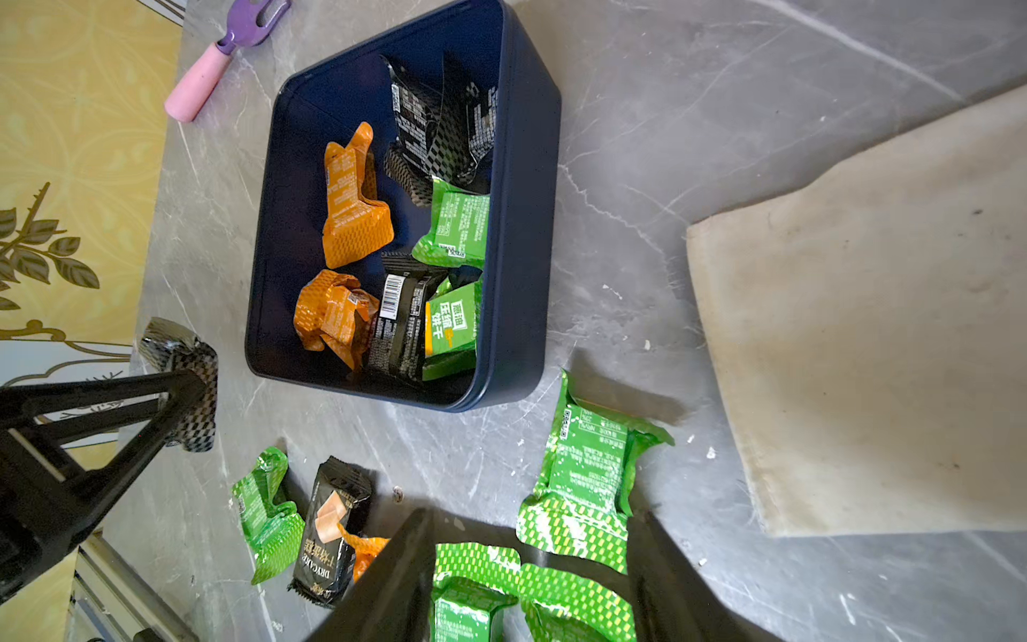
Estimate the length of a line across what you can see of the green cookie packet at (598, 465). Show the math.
Actual span: about 7.3 cm
Opposite edges: (571, 555), (616, 411)
Span in the image = sqrt((616 - 571)^2 + (555 - 411)^2) = 151 px
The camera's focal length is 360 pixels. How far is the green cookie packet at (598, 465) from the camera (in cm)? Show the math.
Distance from the camera = focal length * actual span / span in the image = 360 * 7.3 / 151 = 17.4 cm
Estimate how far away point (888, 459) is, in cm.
13.2
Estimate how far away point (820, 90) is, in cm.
15.8
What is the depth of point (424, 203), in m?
0.245
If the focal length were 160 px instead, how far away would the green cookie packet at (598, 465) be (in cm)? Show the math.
Distance from the camera = focal length * actual span / span in the image = 160 * 7.3 / 151 = 7.7 cm
